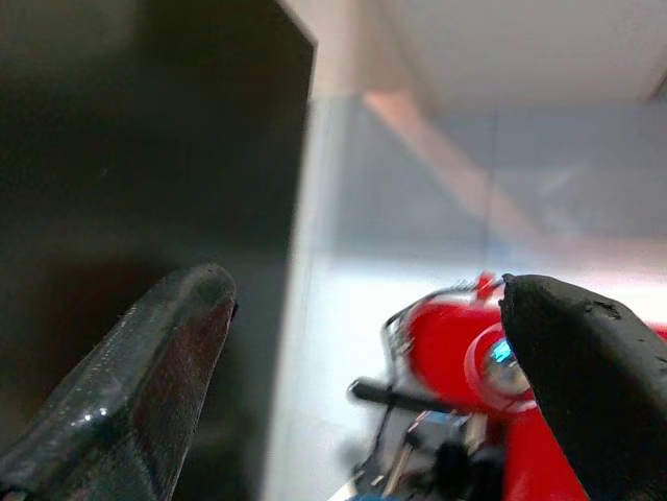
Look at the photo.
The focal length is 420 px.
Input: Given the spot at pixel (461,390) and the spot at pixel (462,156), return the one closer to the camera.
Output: The closer one is the spot at pixel (461,390).
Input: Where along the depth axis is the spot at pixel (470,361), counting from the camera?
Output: Approximately 37.4 centimetres.
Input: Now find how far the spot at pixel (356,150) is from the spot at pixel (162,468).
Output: Roughly 67.3 centimetres in a straight line.
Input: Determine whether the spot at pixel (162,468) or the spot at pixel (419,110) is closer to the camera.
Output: The spot at pixel (162,468) is nearer.
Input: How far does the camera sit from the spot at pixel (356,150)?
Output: Roughly 70.6 centimetres.
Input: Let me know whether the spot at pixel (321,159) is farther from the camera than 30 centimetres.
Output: yes
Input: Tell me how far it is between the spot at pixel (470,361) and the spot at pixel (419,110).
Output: ~43.3 centimetres
